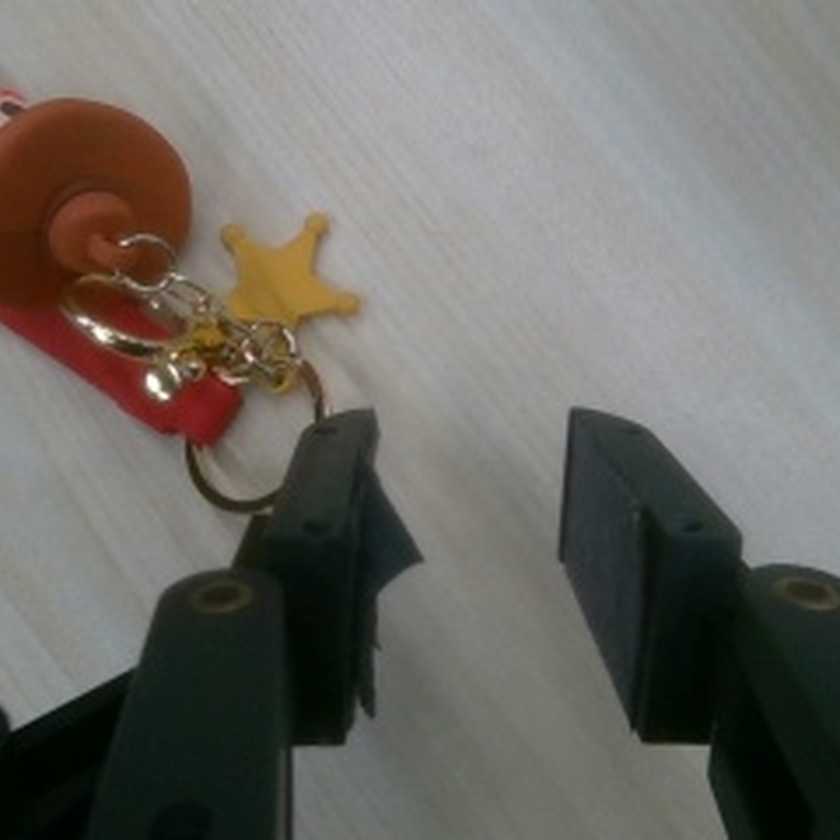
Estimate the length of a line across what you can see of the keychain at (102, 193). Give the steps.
Real span ~ 3.4 cm
Edges: (39, 313), (140, 121)
Span in the image = sqrt((140 - 39)**2 + (313 - 121)**2) = 217 px
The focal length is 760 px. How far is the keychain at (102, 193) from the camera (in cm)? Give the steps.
Depth = focal length * real span / span in the image = 760 * 3.4 / 217 = 11.9 cm
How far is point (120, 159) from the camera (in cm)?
11.5
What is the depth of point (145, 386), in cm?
13.0
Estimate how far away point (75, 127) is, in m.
0.107
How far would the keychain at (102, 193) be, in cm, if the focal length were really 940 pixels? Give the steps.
Depth = focal length * real span / span in the image = 940 * 3.4 / 217 = 14.7 cm
